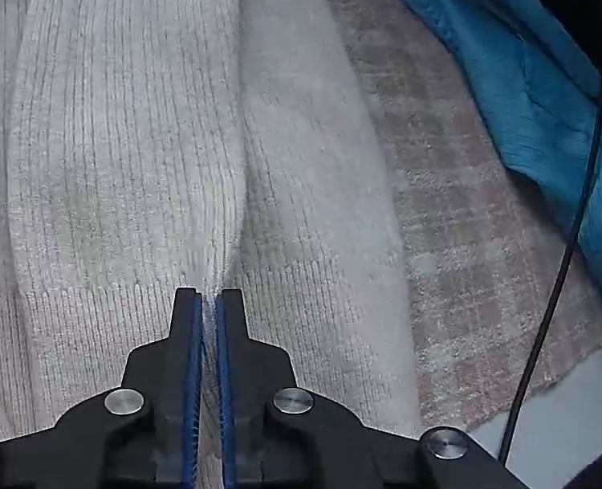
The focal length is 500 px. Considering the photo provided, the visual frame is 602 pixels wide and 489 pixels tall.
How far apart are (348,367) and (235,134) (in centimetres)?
9.3

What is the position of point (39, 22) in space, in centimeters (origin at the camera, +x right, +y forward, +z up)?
(-9.6, 15.3, 8.2)

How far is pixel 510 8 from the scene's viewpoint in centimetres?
25.3

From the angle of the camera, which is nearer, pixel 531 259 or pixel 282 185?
pixel 282 185

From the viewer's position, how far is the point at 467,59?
0.258 m

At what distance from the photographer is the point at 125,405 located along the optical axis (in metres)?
0.078

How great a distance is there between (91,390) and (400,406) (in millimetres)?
110

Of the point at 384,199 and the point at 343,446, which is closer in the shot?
the point at 343,446

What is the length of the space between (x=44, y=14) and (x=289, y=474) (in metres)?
0.175

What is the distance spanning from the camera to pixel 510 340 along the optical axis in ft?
0.722

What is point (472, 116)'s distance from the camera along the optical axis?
255 millimetres

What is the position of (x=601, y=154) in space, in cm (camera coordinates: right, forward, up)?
(18.3, 25.4, 4.5)

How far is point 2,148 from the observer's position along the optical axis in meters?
0.138

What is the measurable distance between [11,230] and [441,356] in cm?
16.8

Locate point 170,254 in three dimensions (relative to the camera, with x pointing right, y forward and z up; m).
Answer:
(-0.040, 0.149, -0.003)

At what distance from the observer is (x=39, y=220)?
0.445 ft

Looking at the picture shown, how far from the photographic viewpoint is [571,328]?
0.244 meters

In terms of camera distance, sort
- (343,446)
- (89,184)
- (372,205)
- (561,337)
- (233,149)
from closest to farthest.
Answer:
(343,446), (89,184), (233,149), (372,205), (561,337)

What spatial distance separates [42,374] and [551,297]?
0.238 meters

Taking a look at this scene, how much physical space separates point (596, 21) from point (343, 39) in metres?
0.177

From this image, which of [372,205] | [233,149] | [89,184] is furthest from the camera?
[372,205]

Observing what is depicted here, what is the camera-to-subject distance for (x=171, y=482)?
69mm
